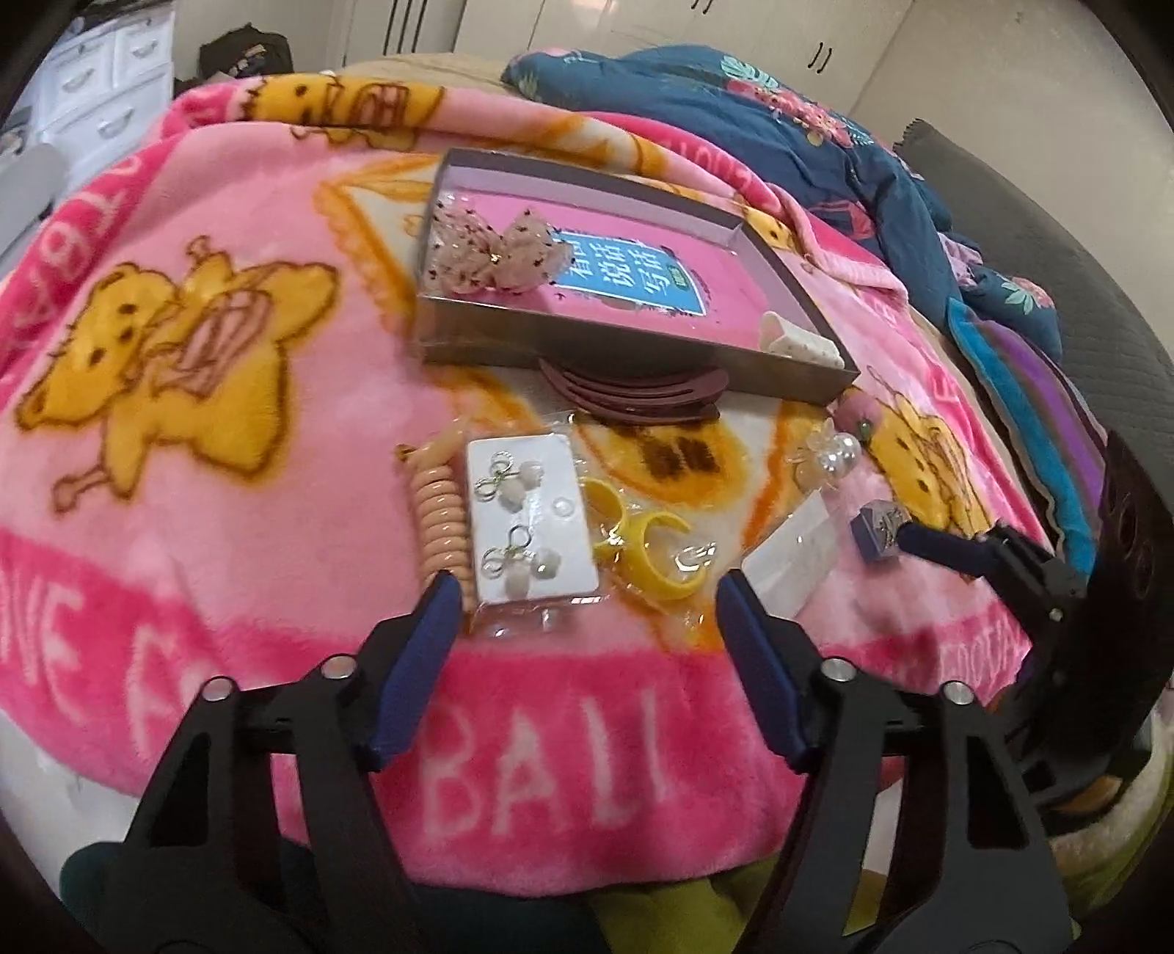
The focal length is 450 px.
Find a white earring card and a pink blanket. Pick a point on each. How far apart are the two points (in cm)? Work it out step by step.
White earring card: pixel (530, 518), depth: about 15.5 cm
Pink blanket: pixel (221, 456), depth: about 13.4 cm
Difference across the image: about 12.6 cm
Depth difference = 15.5 - 13.4 = 2.1 cm
Distance = sqrt(difference across the image^2 + depth difference^2) = sqrt(12.6^2 + 2.1^2) = 12.8 cm
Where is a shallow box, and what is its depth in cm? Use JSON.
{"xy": [632, 360], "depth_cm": 22.9}
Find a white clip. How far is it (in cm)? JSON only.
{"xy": [800, 342], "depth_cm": 27.5}
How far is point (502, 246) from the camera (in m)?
0.242
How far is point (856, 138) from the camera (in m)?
0.487
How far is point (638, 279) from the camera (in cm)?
31.0
